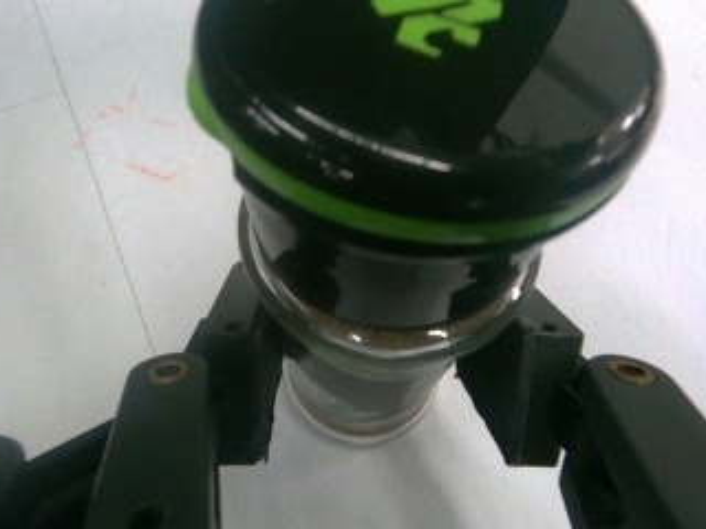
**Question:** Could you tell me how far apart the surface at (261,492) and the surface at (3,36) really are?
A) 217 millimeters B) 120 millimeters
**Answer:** A)

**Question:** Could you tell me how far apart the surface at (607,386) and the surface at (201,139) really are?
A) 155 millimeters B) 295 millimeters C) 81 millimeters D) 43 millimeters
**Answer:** A)

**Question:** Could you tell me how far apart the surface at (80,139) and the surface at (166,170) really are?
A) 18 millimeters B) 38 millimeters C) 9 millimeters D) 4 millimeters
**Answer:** B)

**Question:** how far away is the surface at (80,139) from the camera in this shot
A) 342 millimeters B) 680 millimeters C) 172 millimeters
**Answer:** C)

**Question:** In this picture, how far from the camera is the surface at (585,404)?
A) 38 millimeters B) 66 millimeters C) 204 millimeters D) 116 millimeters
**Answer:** B)

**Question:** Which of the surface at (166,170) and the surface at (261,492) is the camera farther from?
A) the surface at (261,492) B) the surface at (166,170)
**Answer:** B)

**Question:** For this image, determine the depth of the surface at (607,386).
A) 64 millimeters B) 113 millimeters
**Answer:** A)

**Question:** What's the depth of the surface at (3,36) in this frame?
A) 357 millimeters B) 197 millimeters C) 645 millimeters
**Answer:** B)

